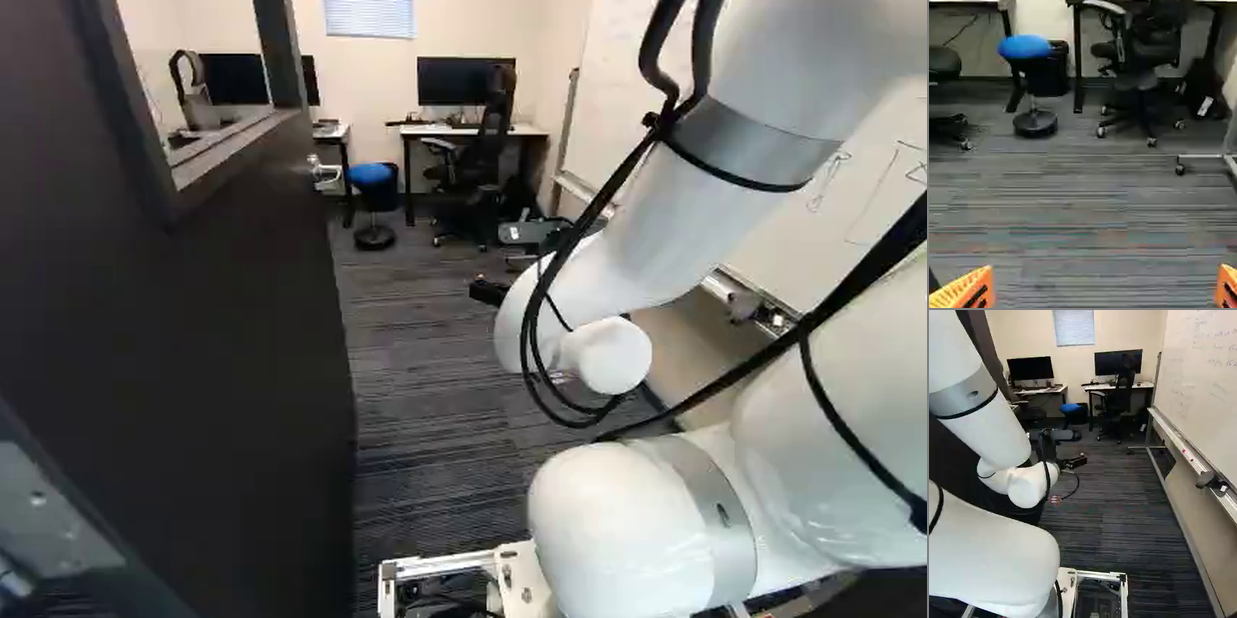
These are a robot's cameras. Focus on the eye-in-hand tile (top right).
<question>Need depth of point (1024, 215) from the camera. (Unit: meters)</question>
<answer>1.46</answer>
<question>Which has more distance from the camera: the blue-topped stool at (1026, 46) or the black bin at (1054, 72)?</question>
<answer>black bin</answer>
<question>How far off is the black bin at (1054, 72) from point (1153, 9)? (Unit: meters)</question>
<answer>1.20</answer>
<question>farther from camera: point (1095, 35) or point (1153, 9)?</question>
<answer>point (1095, 35)</answer>
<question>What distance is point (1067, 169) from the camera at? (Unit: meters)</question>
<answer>1.82</answer>
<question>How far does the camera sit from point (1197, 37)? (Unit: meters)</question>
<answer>2.67</answer>
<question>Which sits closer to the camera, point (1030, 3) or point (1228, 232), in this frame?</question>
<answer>point (1228, 232)</answer>
